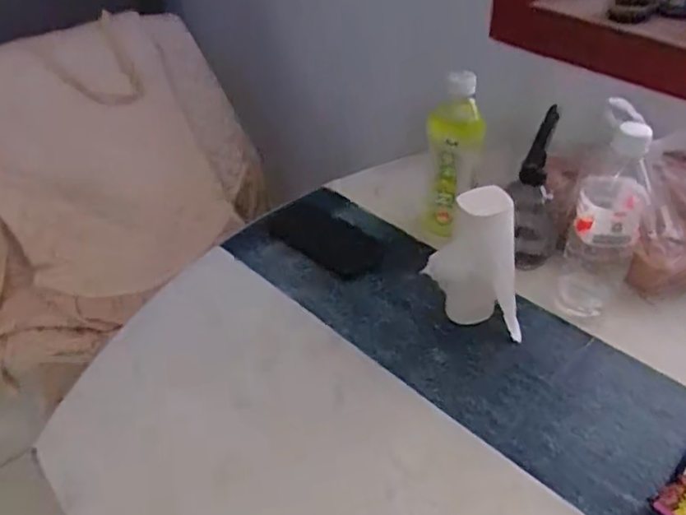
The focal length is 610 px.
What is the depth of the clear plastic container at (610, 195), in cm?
64.6
